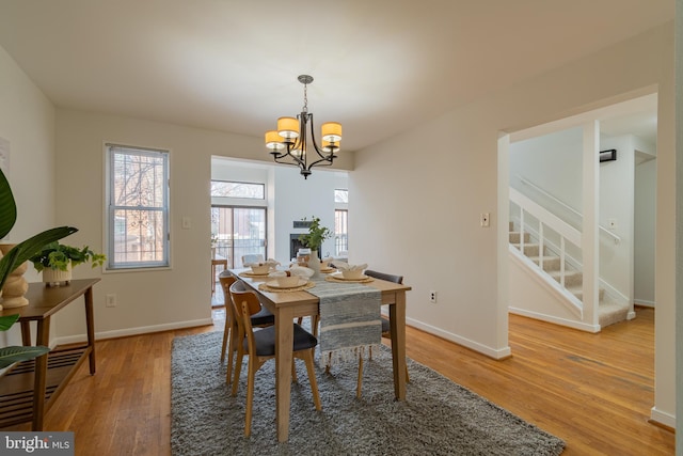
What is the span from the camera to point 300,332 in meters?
2.04

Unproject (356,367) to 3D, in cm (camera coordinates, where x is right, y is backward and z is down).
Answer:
(13, -257, 116)

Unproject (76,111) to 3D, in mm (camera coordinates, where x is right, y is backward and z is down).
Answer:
(-2708, -3162, -1188)

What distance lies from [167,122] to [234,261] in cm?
474

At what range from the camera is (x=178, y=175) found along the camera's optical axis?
11.8 ft

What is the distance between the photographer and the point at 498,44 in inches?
80.2

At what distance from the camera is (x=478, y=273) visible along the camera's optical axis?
116 inches

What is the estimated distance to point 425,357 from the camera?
2818mm

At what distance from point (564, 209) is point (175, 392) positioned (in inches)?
207

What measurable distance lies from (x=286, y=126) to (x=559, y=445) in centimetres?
251

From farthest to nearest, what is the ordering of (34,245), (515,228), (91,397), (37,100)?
1. (515,228)
2. (37,100)
3. (91,397)
4. (34,245)

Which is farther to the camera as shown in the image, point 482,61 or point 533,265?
point 533,265

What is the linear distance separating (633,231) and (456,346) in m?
3.50

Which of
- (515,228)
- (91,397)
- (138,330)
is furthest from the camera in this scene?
(515,228)

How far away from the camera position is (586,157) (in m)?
3.64

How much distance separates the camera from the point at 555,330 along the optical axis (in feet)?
11.7

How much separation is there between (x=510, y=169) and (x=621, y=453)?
14.7 feet

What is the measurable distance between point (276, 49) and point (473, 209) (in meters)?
2.19

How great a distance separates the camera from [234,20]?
70.4 inches

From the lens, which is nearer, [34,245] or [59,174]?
[34,245]

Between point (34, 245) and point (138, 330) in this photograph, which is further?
point (138, 330)

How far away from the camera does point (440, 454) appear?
5.17 ft

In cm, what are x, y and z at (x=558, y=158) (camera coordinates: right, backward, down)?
(323, -461, -103)
